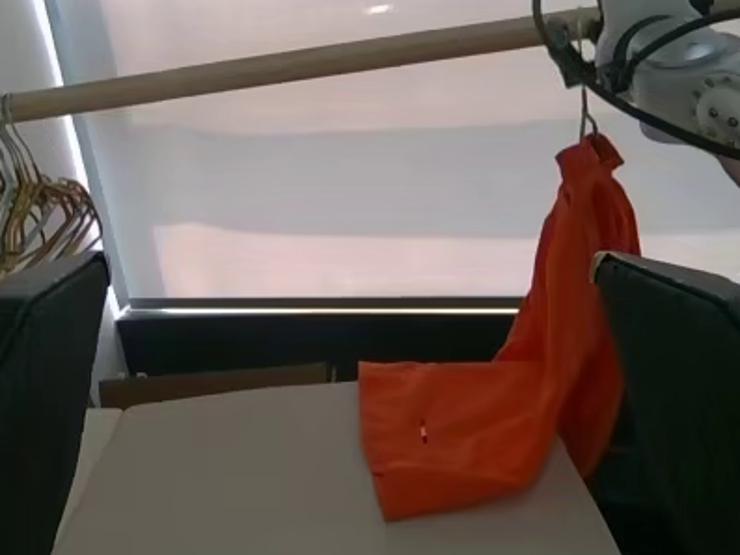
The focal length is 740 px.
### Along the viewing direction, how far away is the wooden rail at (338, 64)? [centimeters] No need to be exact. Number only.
68

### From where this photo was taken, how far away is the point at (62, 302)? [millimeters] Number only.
83

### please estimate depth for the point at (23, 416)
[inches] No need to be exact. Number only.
3

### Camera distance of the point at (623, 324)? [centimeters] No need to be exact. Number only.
11

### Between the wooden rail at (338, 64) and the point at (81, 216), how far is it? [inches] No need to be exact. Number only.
14

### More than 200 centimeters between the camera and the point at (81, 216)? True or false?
False.

